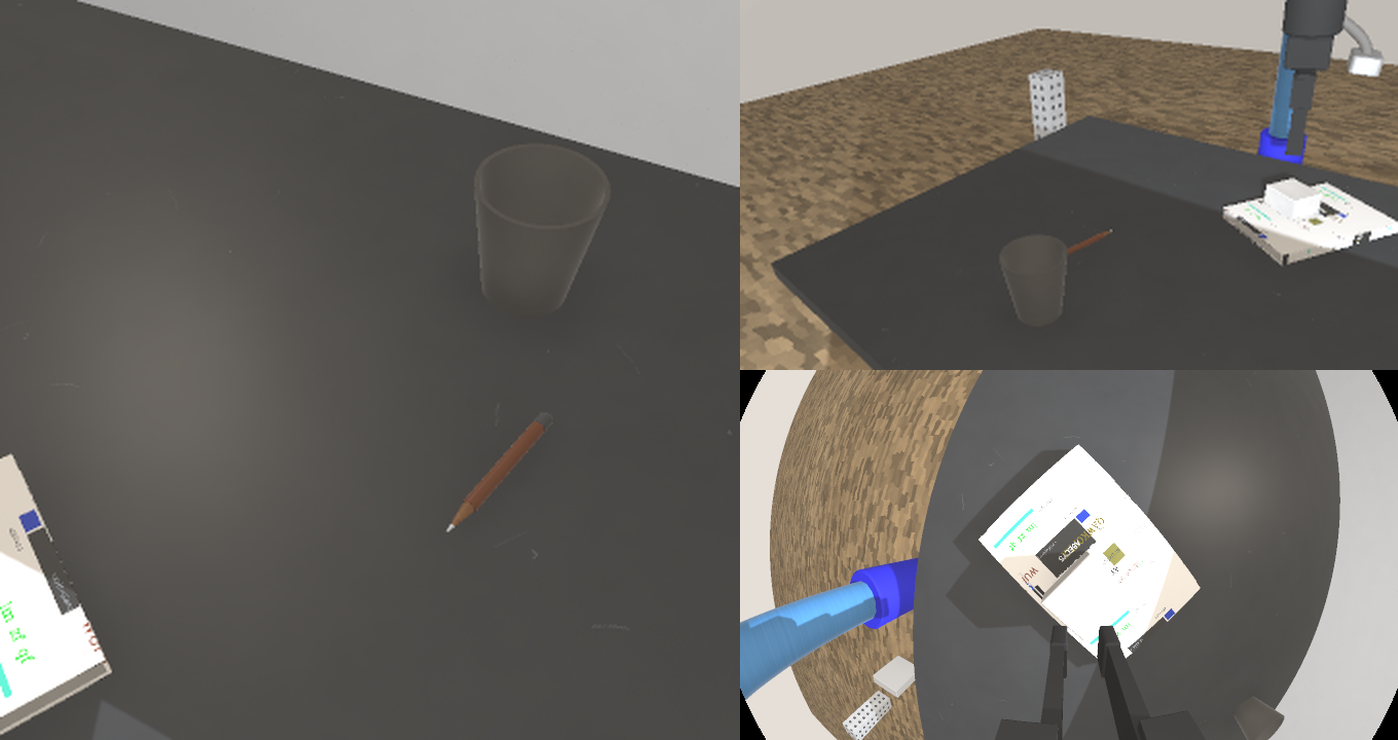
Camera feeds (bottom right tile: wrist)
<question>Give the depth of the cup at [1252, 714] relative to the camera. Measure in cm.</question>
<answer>Approximately 21.9 cm</answer>
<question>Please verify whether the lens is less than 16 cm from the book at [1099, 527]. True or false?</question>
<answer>False</answer>
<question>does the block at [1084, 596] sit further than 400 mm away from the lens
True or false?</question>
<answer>False</answer>
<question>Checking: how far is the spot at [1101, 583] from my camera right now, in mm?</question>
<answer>Approximately 184 mm</answer>
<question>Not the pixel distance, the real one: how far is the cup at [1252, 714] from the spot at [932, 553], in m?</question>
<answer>Approximately 0.567 m</answer>
